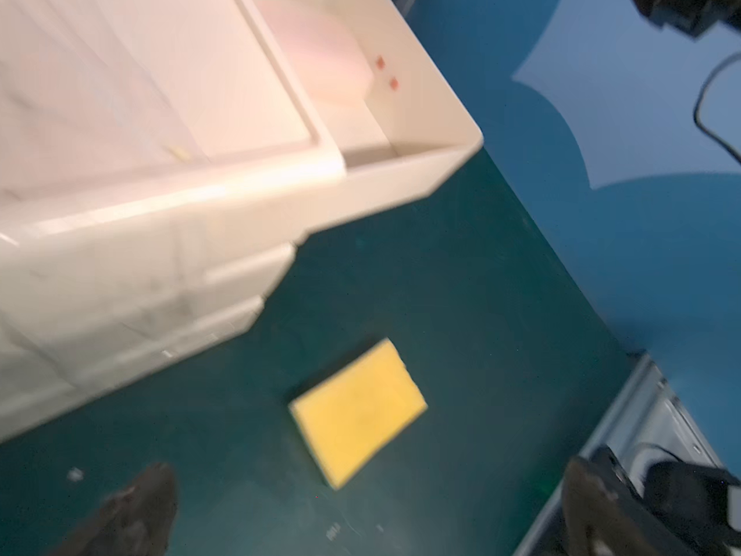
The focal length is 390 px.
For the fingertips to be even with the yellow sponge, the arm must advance 17.6 cm.
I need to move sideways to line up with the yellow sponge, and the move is 0.8 cm left.
